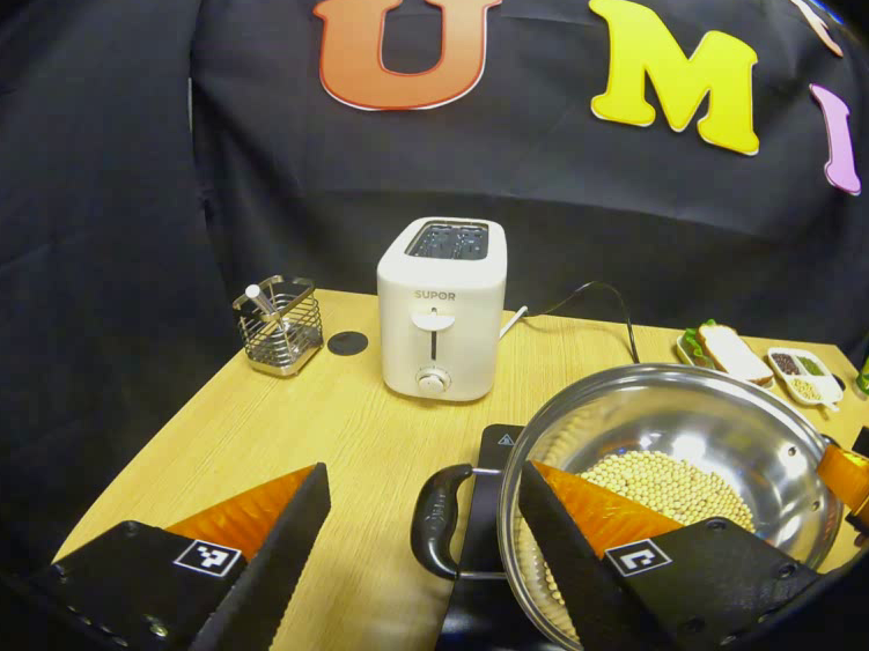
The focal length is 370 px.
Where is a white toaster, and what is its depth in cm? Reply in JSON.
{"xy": [443, 264], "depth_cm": 33.0}
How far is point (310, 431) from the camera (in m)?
0.326
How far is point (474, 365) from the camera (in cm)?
34.7
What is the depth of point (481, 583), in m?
0.169
